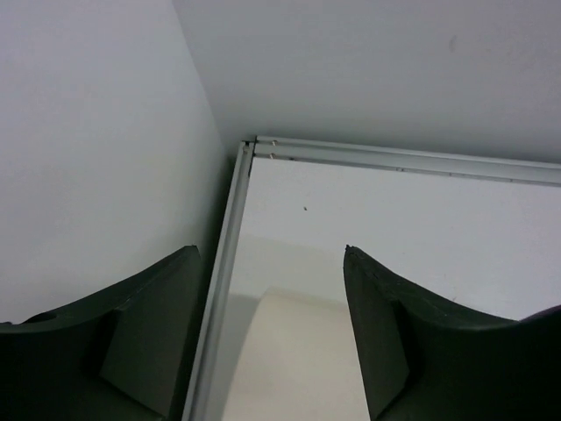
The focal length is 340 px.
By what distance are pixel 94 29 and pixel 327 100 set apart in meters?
0.355

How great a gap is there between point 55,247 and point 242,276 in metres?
0.298

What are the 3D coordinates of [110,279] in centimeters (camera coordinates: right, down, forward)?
(-19.7, 7.8, 38.9)

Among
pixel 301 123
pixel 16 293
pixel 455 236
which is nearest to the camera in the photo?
pixel 16 293

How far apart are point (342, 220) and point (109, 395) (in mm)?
527

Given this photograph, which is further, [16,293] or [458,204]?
[458,204]

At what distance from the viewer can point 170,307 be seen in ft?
0.374

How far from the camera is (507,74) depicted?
18.36 inches

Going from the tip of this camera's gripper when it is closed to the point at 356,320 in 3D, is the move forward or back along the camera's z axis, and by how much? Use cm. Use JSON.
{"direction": "back", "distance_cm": 2.4}

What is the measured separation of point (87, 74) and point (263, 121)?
36.4 centimetres

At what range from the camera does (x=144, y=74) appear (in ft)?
1.310

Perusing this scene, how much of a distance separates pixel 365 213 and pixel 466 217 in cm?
16.9

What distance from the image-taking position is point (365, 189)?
60.4 cm

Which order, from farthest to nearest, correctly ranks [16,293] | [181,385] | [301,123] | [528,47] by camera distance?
[301,123] → [181,385] → [528,47] → [16,293]

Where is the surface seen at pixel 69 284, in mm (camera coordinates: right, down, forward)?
(-203, 70, 322)

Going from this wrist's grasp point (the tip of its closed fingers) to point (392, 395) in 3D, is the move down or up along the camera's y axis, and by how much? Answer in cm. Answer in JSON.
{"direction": "down", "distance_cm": 2.7}

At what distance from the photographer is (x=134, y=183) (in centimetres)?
41.2

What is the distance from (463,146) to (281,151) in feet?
1.090

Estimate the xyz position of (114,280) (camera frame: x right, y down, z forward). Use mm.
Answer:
(-198, 81, 398)

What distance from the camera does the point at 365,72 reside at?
0.501 m

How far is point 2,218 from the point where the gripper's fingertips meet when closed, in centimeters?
21.7

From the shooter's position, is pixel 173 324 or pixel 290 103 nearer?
pixel 173 324

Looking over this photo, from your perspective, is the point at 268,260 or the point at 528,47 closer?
the point at 528,47

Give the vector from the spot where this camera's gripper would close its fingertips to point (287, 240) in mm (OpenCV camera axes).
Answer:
(12, 31, 425)

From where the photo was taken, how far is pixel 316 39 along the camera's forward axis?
46.1cm

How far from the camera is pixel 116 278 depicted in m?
0.402

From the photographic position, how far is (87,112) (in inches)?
12.41
